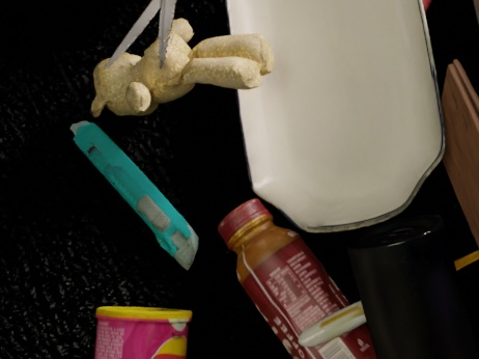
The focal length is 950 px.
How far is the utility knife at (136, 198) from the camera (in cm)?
76.8
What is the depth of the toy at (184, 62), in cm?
74.5
